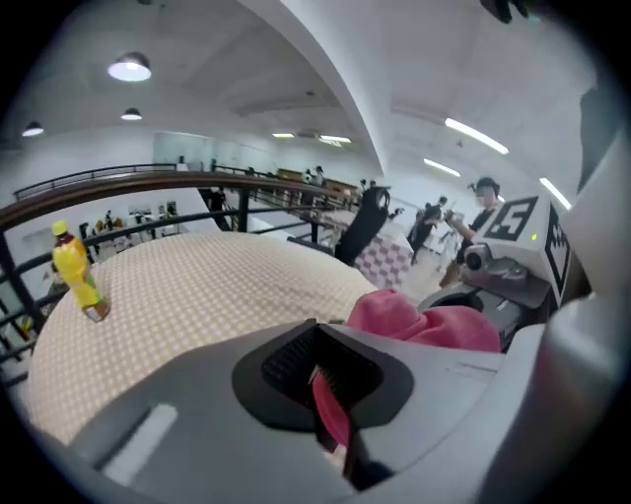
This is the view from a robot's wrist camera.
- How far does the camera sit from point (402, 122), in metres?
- ~3.41 metres
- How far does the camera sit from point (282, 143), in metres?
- ~6.84 metres
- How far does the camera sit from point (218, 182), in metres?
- ~0.74 metres
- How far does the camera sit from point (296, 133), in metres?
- ~5.89 metres
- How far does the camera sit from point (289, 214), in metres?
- ~4.38 metres
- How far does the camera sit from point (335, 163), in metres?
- ~6.59 metres
